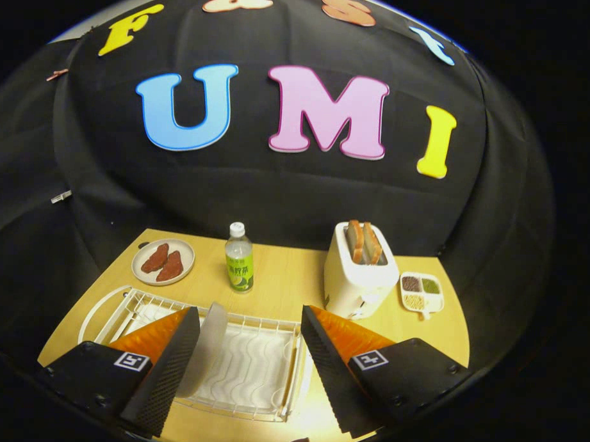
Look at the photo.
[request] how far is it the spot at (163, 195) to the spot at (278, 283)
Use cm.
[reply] ~50.6 cm
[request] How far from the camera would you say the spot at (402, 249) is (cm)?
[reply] ~79.6 cm
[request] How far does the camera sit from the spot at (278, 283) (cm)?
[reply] ~50.4 cm
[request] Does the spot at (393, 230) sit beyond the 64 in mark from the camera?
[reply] no
